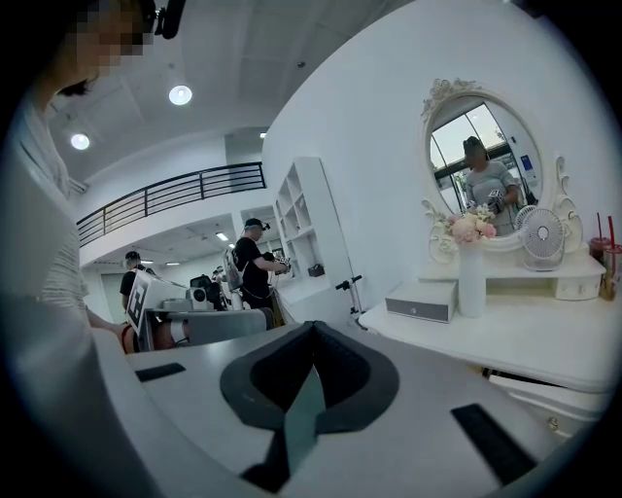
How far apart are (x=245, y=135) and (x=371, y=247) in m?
4.815

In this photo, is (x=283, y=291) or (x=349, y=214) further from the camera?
(x=283, y=291)

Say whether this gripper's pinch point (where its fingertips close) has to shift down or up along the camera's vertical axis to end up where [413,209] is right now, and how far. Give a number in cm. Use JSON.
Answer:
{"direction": "up", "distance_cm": 25.3}

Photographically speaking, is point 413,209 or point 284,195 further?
point 284,195

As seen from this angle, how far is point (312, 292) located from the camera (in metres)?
1.183

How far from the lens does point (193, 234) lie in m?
3.437

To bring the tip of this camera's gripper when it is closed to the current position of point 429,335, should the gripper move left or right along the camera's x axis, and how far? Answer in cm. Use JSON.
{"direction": "right", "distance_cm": 35.1}

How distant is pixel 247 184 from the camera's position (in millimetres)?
3289

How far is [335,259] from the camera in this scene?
123.0 centimetres

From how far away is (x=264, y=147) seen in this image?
284.2cm

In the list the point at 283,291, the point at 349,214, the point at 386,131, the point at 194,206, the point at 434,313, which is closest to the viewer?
the point at 434,313

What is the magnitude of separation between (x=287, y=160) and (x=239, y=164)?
87.94 inches

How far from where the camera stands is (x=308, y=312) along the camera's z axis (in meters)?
1.093

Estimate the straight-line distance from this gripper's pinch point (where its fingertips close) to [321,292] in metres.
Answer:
1.076

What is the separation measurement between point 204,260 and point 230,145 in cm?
404.7

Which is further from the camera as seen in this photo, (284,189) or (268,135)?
(268,135)

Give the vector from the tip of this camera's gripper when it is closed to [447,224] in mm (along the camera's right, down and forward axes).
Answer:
(408, -130, 239)

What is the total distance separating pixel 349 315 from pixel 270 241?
404.1cm

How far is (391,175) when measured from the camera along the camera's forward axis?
2.270 feet

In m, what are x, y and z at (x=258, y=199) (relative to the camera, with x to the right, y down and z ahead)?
(-1.310, -1.184, 3.256)

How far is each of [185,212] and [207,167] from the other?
4.356ft

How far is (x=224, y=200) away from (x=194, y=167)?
142.4 cm

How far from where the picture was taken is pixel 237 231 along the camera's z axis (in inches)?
120.32

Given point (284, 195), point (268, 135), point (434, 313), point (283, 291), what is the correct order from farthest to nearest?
point (268, 135)
point (284, 195)
point (283, 291)
point (434, 313)

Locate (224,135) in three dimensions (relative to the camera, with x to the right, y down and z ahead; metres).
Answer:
(-2.598, -3.324, 3.239)

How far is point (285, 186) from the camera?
60.57 inches

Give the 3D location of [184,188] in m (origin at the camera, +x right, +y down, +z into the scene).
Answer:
(-3.185, -1.521, 2.769)
